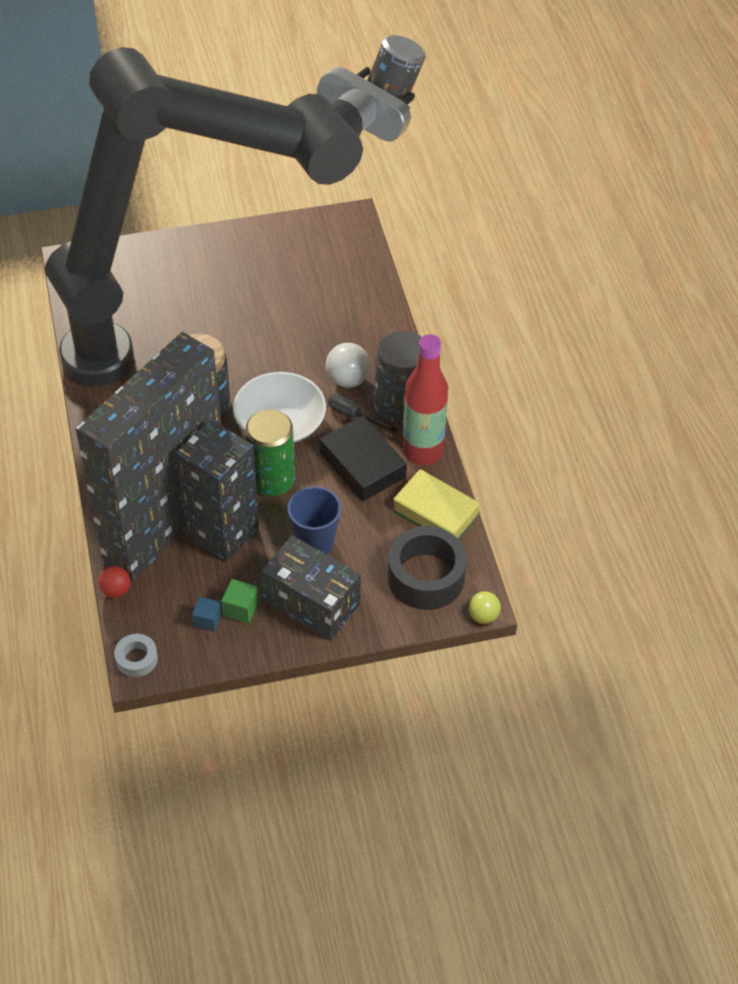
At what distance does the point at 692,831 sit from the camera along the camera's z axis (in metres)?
2.635

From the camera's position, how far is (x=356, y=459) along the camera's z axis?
7.444ft

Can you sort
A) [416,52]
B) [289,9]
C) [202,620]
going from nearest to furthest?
[202,620] < [416,52] < [289,9]

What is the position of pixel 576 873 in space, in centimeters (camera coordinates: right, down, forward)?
(33.7, 62.1, 258.8)

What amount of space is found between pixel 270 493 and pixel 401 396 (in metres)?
0.237

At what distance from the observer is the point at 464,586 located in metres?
2.183

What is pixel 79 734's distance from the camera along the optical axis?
272.5 centimetres

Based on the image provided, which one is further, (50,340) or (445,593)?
(50,340)

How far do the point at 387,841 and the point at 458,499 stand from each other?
690 mm

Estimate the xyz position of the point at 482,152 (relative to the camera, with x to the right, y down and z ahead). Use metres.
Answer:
(0.260, -0.777, 3.634)

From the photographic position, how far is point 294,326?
8.100ft

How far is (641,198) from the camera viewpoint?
355.0 cm

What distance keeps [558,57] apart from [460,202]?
572 millimetres

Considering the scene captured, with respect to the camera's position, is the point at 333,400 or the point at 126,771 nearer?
the point at 333,400

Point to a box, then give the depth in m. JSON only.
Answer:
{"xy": [218, 489], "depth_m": 2.067}

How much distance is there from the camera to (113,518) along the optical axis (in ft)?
6.808

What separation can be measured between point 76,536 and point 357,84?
113.5 centimetres

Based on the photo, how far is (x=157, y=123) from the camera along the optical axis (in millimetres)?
2077
